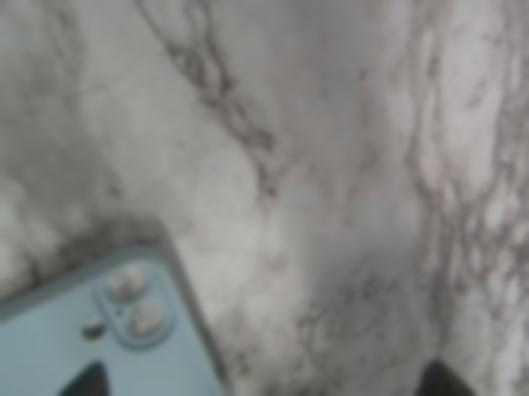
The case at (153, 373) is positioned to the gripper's left.
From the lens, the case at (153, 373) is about 15.1 centimetres away.
